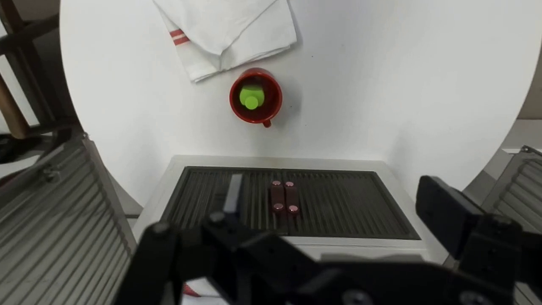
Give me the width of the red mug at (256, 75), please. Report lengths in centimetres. Approximately 9.4 centimetres.
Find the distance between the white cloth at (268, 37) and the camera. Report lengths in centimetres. Roughly 56.0 centimetres from the viewpoint.
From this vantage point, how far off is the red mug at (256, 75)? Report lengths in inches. It's roughly 21.2 inches from the lens.
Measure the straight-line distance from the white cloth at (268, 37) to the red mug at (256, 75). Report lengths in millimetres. Somewhere around 79 millimetres.
